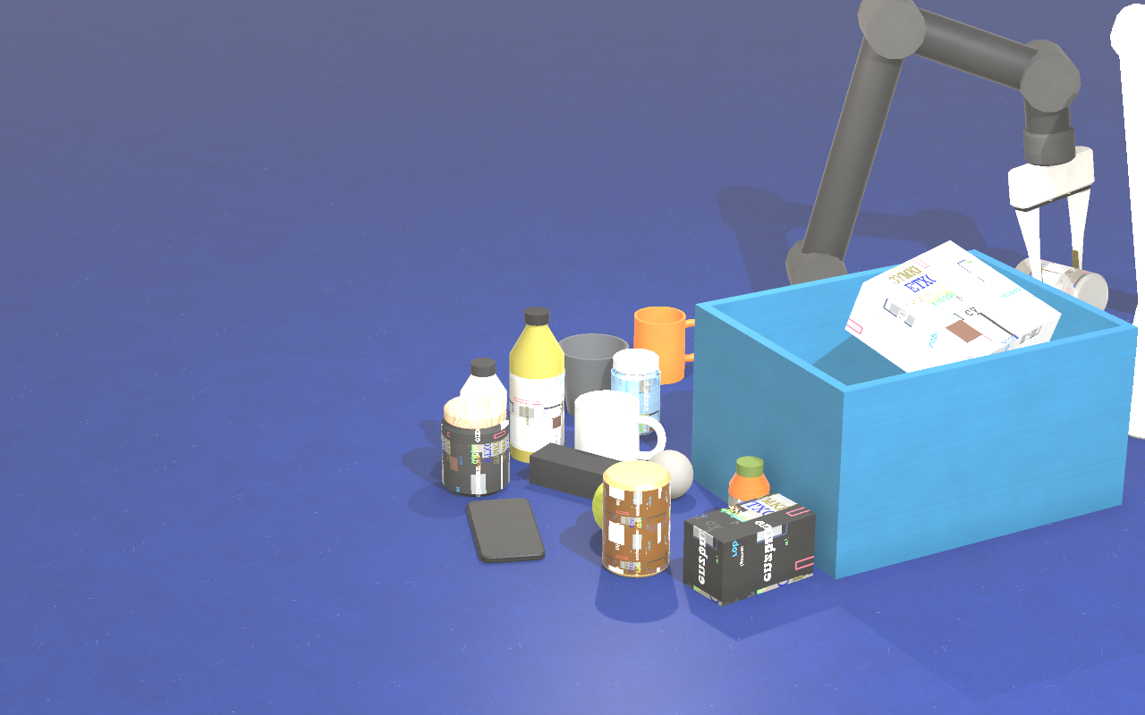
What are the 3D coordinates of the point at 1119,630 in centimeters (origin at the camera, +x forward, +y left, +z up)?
(259.5, -57.0, -28.5)

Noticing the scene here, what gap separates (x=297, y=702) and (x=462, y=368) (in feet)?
2.904

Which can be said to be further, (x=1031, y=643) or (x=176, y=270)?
(x=176, y=270)

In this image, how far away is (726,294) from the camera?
138.79 inches

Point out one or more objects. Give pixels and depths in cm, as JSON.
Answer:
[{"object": "box", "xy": [946, 311], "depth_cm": 278.4}]

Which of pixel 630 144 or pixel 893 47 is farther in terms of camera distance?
pixel 630 144

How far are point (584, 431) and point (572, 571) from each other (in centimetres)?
26.4

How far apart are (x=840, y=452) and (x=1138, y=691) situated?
1.311 feet

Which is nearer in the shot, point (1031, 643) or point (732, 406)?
point (1031, 643)

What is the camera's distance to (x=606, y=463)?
2.898 meters

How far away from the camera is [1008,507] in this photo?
9.164 ft

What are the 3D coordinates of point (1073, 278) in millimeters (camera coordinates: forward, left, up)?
(3250, -654, 103)

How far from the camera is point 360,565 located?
273.0 cm

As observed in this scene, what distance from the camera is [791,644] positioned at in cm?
256.4

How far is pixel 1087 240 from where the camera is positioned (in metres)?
3.745

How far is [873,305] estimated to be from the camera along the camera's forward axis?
278.9 centimetres

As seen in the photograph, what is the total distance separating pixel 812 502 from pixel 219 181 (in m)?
1.592

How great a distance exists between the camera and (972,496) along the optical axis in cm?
276.1
